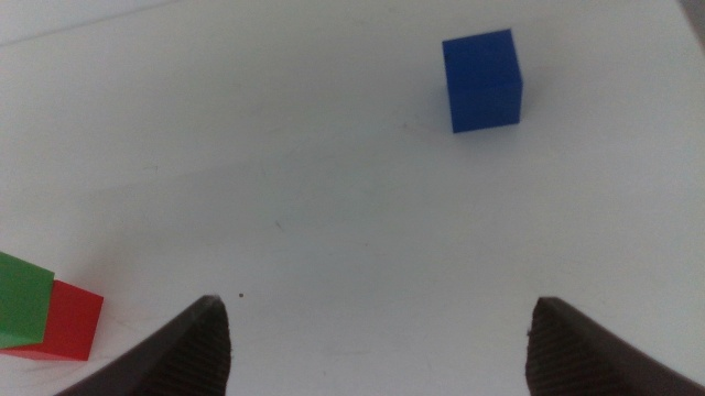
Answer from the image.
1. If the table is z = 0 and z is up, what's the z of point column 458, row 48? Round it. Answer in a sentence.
Its height is 5 centimeters.
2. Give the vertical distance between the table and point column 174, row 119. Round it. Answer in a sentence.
It's 0 centimeters up.
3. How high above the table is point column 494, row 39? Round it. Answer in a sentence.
It's 5 centimeters up.
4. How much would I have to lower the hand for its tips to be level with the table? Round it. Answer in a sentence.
I'd estimate 23 centimeters.
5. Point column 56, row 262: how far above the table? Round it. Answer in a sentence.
It's 0 centimeters up.
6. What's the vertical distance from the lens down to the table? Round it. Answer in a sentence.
It's 34 centimeters up.
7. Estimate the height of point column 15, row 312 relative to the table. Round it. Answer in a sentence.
Its height is 8 centimeters.
